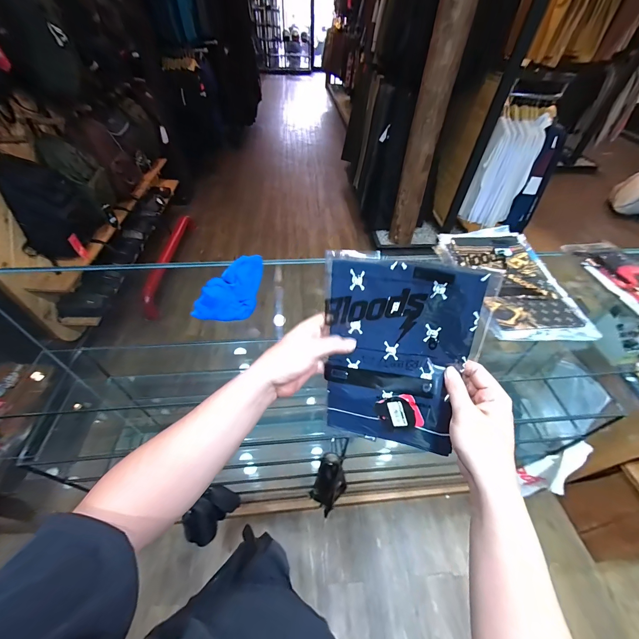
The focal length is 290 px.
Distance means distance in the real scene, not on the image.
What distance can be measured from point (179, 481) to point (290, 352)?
8.00 inches

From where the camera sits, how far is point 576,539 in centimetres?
138.8

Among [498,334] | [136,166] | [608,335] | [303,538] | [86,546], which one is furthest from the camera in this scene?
[136,166]

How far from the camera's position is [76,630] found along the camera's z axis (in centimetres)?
22.3

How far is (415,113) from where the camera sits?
2.170 meters

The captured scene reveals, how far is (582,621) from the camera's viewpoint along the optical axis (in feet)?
3.923

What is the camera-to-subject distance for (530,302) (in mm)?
649

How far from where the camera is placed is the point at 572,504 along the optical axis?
1445 mm

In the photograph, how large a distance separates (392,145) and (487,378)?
8.624 feet

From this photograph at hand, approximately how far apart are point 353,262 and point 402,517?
156.3 centimetres

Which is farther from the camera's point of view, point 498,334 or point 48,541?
point 498,334

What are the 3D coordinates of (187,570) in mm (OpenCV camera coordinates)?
(-604, 1150, 1321)

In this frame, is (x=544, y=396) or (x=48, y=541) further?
(x=544, y=396)

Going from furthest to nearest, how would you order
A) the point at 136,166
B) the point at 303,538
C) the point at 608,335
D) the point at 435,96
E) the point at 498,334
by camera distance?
1. the point at 136,166
2. the point at 435,96
3. the point at 303,538
4. the point at 608,335
5. the point at 498,334

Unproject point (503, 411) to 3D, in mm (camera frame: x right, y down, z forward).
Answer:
(222, 112, 349)

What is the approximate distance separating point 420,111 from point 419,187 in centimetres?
57.4

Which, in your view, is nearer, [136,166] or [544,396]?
[544,396]

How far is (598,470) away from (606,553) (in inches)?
22.08

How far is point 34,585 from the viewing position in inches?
9.31

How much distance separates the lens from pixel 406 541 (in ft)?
4.642

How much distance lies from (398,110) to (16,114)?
2.403 m

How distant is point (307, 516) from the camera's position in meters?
1.433

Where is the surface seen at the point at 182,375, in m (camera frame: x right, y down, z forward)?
(-0.678, 0.275, 1.427)
